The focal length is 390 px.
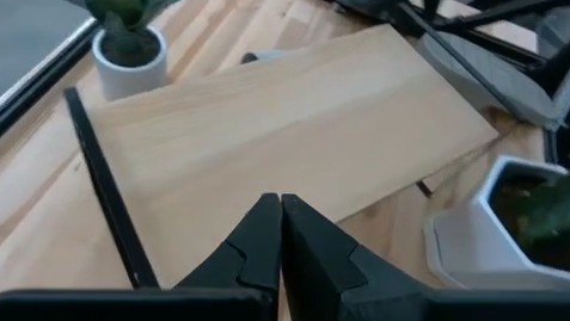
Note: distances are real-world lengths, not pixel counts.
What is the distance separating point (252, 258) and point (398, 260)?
1.549ft

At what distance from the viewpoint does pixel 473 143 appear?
0.429 m

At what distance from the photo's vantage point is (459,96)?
471 millimetres

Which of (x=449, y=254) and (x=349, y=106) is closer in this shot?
(x=349, y=106)

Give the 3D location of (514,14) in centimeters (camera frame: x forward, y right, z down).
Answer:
(66.7, 38.1, -24.4)

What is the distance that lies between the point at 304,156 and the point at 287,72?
107 mm

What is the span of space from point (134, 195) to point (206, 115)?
10.5 cm

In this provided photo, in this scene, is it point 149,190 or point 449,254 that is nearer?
point 149,190

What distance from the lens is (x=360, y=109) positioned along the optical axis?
0.418 metres

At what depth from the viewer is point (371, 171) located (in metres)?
0.378

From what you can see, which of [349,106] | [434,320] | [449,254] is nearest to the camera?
[434,320]

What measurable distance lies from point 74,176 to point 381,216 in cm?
39.5

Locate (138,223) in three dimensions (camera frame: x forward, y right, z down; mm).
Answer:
(296, -115, 50)

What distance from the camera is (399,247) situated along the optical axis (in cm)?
51.3

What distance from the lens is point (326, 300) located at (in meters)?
0.066

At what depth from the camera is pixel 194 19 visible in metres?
0.641

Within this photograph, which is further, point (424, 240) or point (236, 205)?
point (424, 240)

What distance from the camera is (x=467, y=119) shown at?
1.477 ft

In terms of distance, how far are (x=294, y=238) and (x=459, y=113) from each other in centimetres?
42.3

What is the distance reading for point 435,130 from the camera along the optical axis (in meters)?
0.427

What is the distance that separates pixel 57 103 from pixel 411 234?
504 mm

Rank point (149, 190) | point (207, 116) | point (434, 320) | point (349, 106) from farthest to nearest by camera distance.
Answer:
point (349, 106) > point (207, 116) > point (149, 190) > point (434, 320)

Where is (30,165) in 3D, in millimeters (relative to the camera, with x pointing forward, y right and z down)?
(441, -308, 6)
